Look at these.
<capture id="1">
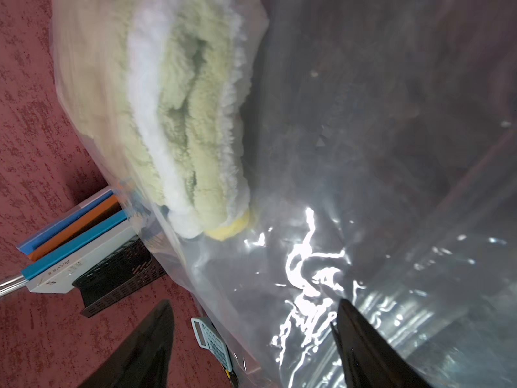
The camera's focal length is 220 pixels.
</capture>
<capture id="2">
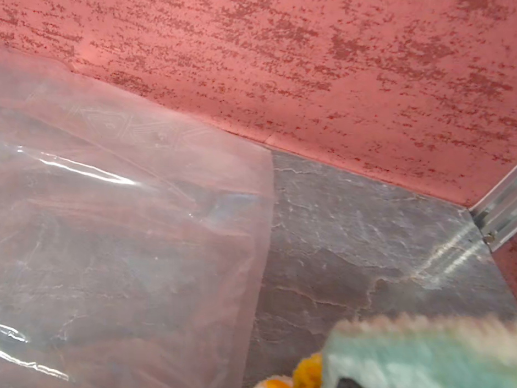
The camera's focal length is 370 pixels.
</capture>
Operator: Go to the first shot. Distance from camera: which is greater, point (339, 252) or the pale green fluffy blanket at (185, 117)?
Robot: point (339, 252)
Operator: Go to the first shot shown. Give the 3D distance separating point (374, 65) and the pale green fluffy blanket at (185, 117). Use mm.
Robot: 112
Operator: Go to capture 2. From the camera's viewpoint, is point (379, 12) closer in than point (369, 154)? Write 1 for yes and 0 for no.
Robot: 1
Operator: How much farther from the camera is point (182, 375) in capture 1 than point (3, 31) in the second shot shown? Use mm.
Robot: 329
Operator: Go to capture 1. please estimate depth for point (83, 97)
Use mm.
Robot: 198
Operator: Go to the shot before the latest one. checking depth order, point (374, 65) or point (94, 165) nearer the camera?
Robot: point (374, 65)
